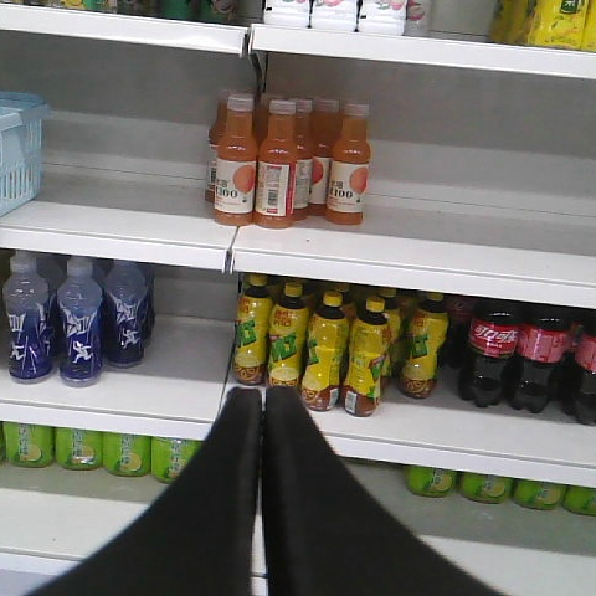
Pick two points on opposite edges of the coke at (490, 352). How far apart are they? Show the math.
Physical size: about 6.8 cm
Opposite edges: (470, 348), (510, 357)
Apparent size = sqrt((510 - 470)^2 + (357 - 348)^2) = 41 px
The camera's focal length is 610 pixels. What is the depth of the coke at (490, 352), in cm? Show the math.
Depth = focal length * physical size / apparent size = 610 * 6.8 / 41 = 101.2 cm
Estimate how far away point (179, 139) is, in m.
1.18
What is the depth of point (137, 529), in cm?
7.1
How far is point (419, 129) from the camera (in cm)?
114.1
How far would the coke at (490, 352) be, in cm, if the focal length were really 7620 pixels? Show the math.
Depth = focal length * physical size / apparent size = 7620 * 6.8 / 41 = 1263.8 cm
